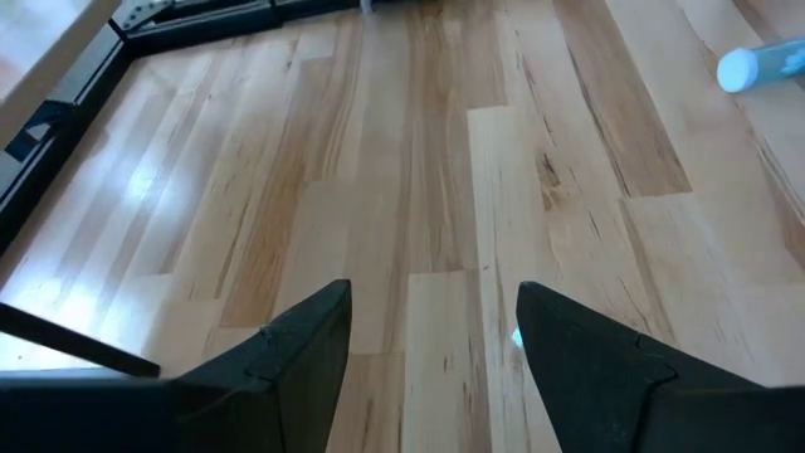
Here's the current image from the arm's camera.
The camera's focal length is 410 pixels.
What's the range from the camera to the blue-capped bottle at (750, 67)? 10.3 inches
Which way, up or down in its own camera frame, should the end effector shift to point directly at the blue-capped bottle at (750, 67)? up
Does the end effector need a leftward or rightward shift to align with the blue-capped bottle at (750, 67)? right
